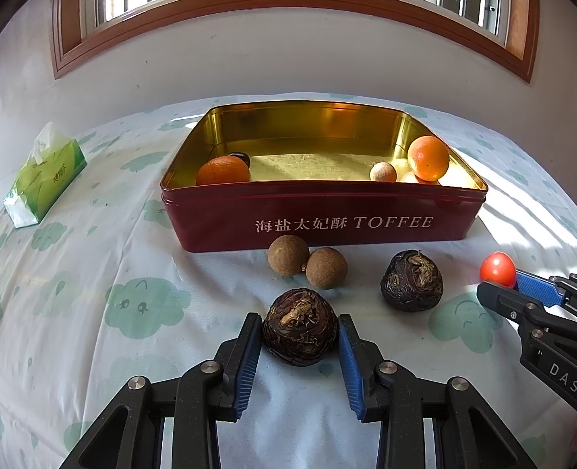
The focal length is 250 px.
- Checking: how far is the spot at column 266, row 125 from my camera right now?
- 0.273 metres
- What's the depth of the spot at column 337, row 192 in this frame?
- 0.136 metres
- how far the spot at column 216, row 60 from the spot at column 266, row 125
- 0.408 metres
